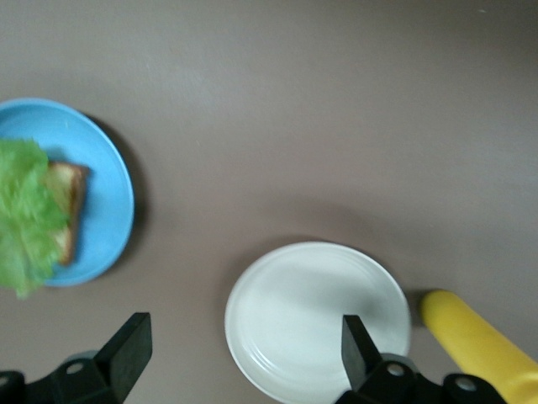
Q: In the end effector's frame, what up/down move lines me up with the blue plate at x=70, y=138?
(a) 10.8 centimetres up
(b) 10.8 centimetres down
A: a
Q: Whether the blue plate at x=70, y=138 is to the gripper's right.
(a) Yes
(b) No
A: b
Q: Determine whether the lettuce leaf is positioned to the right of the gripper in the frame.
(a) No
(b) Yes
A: a
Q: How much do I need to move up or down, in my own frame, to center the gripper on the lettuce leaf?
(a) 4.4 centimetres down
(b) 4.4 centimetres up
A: b
